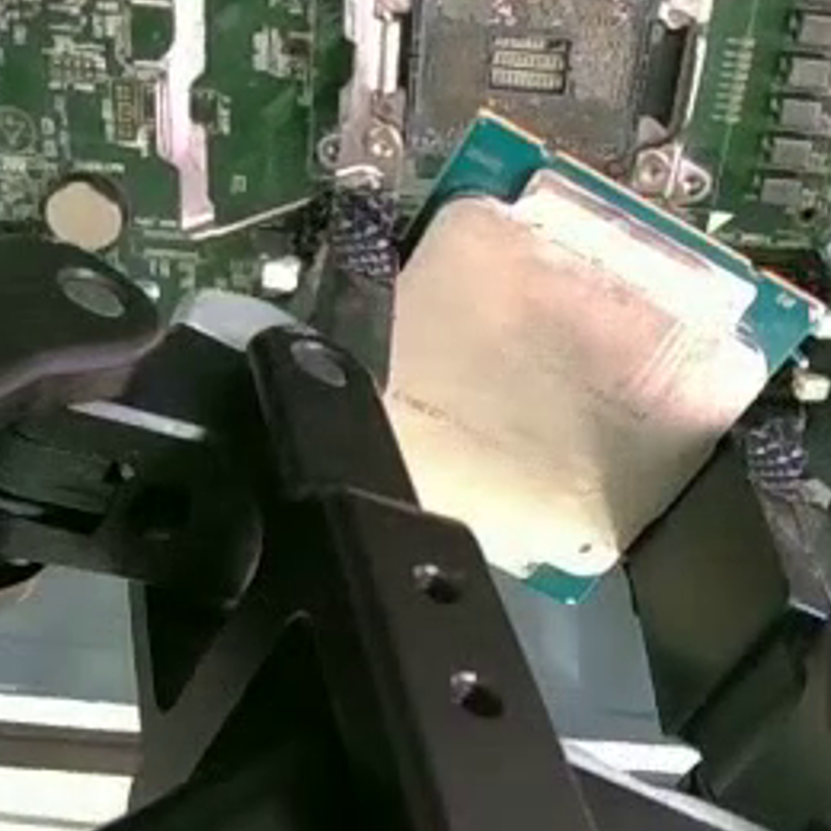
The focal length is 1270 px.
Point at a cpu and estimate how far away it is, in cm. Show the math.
Location: (580, 365)
Endpoints: (397, 281), (704, 460)
Apparent size = sqrt((704 - 397)^2 + (460 - 281)^2) = 355 px
Real size ≈ 4.2 cm
Depth = focal length * real size / apparent size = 1270 * 4.2 / 355 = 15.0 cm
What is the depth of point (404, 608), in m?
0.082
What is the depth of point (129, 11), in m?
0.312
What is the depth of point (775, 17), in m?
0.308
